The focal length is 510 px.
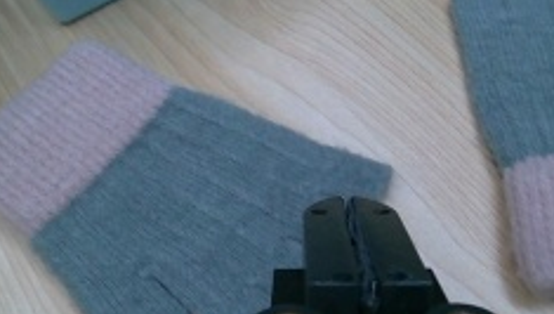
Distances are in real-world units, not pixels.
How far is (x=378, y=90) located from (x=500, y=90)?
0.172 ft

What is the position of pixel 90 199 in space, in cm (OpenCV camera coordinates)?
(-6.9, 1.6, 19.4)

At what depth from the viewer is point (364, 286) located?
7.7 centimetres

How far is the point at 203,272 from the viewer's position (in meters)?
0.18

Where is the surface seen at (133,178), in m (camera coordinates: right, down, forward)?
(-0.054, 0.008, 0.197)

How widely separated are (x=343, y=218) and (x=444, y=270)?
0.11 m

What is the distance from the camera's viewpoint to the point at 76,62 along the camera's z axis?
0.23m

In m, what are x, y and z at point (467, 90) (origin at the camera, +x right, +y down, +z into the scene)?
(0.086, -0.030, 0.230)

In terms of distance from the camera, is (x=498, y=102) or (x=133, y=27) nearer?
(x=498, y=102)

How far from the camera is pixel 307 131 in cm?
22.3

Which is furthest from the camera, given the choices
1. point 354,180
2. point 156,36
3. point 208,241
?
point 156,36

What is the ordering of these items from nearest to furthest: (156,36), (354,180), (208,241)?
(208,241), (354,180), (156,36)

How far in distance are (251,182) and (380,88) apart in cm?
7.7

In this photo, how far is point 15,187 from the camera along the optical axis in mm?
198

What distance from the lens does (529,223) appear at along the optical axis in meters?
0.18

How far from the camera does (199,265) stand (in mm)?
183

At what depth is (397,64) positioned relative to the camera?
239 mm

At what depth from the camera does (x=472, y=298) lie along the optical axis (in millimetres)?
183

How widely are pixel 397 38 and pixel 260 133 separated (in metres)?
0.09

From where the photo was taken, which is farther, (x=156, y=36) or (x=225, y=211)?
(x=156, y=36)

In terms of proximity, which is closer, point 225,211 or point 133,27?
point 225,211

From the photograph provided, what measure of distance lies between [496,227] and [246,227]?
0.10 metres

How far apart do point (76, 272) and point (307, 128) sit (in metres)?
0.11
